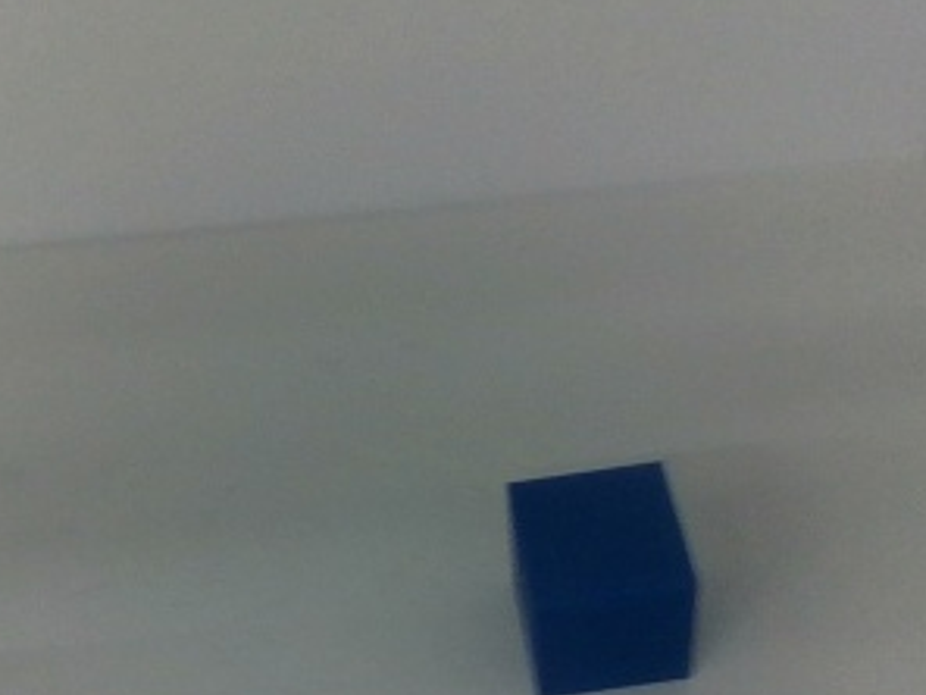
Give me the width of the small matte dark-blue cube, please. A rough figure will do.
about 5 centimetres
